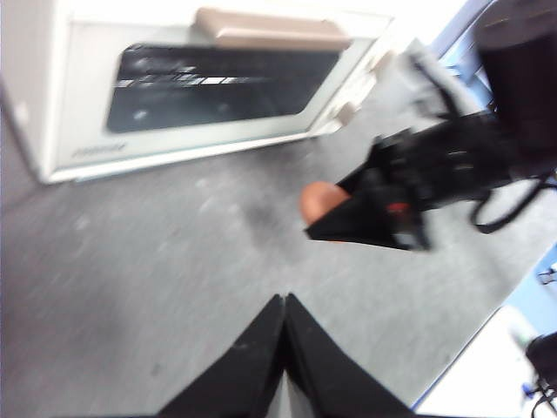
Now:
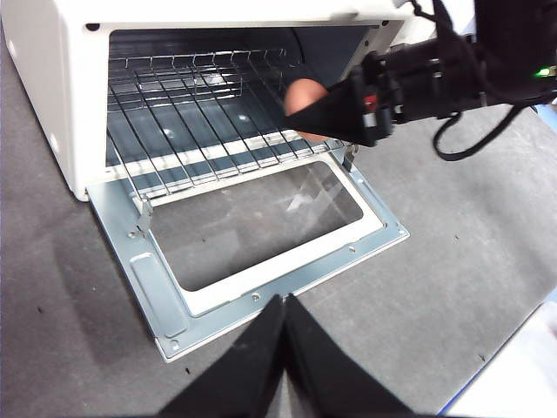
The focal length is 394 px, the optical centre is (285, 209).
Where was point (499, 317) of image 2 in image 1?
[462, 319]
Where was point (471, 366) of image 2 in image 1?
[437, 366]
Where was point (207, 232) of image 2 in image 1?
[181, 223]
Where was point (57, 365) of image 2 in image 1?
[12, 361]
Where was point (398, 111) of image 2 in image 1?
moved
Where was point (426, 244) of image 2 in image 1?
hidden
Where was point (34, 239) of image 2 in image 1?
out of view
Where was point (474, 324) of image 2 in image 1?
[439, 325]
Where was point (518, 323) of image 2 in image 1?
[479, 325]
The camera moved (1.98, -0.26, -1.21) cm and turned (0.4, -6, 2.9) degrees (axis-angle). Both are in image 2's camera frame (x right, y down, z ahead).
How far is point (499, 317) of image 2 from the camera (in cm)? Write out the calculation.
Same point in image 1: (462, 319)
Lens distortion: small
Without the rotation = (462, 319) rotated by (-0.4, 6, -2.9) degrees = (521, 318)
Disparity in x = 521 - 499 = 22 px
Pixels from centre = 521 - 285 = 236 px
Depth = (focal length * move right - pixels from centre * move ahead) / disparity = (394 * 1.98 - 236 * (-1.21)) / 22 = (780.12 - (-285.56)) / 22 = 1065.68 / 22 = 48.4 cm
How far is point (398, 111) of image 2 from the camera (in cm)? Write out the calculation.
Same point in image 1: it moved, so can't triangulate
Estimated depth: about 31.9 cm
